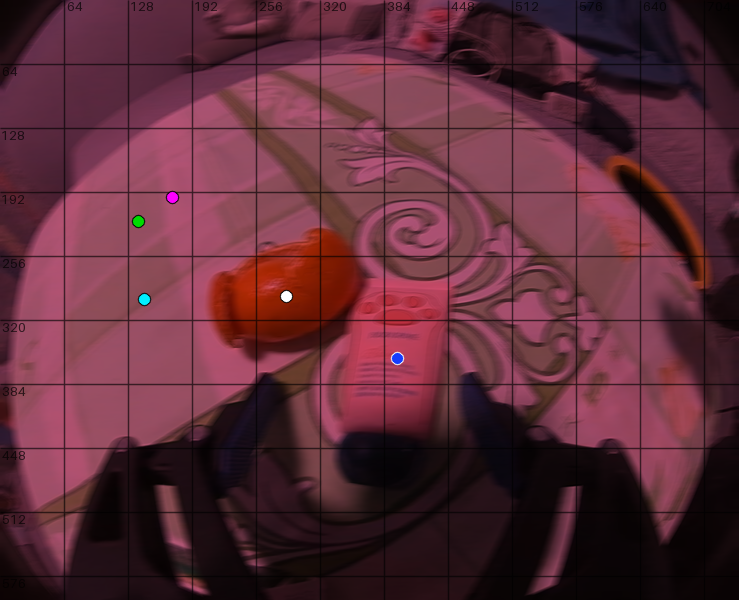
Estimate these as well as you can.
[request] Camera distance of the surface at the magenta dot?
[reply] 18.0 centimeters.
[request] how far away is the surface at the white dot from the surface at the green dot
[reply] 18.0 centimeters.
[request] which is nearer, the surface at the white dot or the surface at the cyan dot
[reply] The surface at the white dot.
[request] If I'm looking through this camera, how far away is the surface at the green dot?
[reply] 17.0 centimeters.
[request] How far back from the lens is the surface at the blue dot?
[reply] 11.4 centimeters.
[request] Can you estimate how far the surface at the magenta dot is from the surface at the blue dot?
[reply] 21.4 centimeters.
